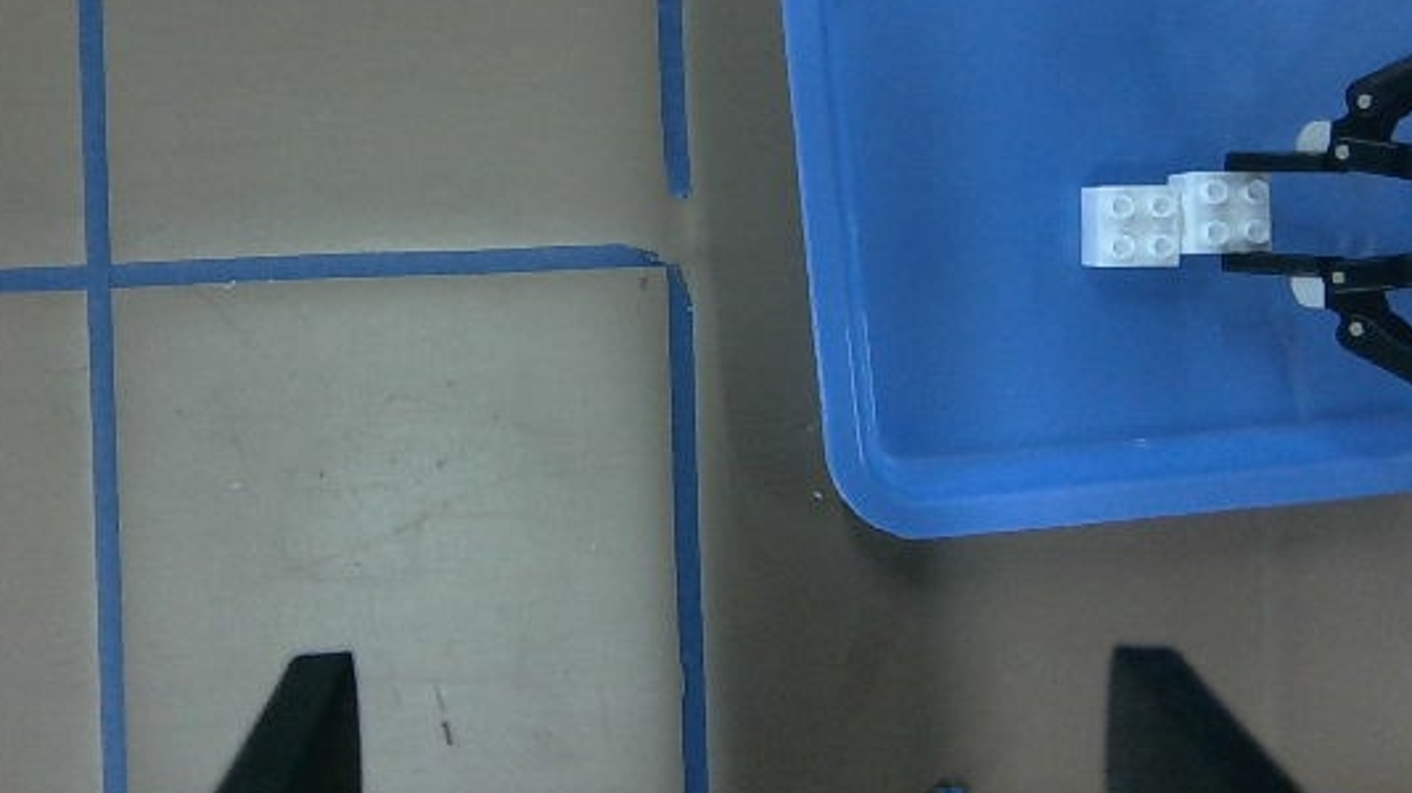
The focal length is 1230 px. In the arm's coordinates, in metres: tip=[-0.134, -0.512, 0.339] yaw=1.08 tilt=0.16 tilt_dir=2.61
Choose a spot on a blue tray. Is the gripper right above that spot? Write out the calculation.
Blue tray: pixel (1027, 22)
Where the gripper would land: (678, 399)
Offset right in the image ≈ 0.148 m
Offset up in the image ≈ 0.153 m
Image right, in the arm's axes = (cos(yaw), sin(yaw)) = (cos(1.08), sin(1.08)) = (0.471, 0.882)
Image up, in the arm's axes = (-sin(yaw), cos(yaw)) = (-0.882, 0.471)
Move = offset right · image right + offset up · image up = 0.148 · (0.471, 0.882) + 0.153 · (-0.882, 0.471) = (-0.065, 0.203) m
Target = tip + move = (-0.134, -0.512) + (-0.065, 0.203) = (-0.199, -0.309) m
Length of the move = √((-0.065)² + 0.203²) = 0.213 m
Lined up (within 0.02 m)? 0.213 ≥ 0.02, so no
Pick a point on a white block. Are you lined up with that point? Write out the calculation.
White block: pixel (1133, 231)
Where the gripper would land: (678, 399)
Offset right in the image ≈ 0.182 m
Offset up in the image ≈ 0.065 m
Image right, in the arm's axes = (cos(yaw), sin(yaw)) = (cos(1.08), sin(1.08)) = (0.471, 0.882)
Image up, in the arm's axes = (-sin(yaw), cos(yaw)) = (-0.882, 0.471)
Move = offset right · image right + offset up · image up = 0.182 · (0.471, 0.882) + 0.065 · (-0.882, 0.471) = (0.028, 0.191) m
Target = tip + move = (-0.134, -0.512) + (0.028, 0.191) = (-0.106, -0.321) m
Length of the move = √(0.028² + 0.191²) = 0.193 m
Lined up (within 0.02 m)? 0.193 ≥ 0.02, so no
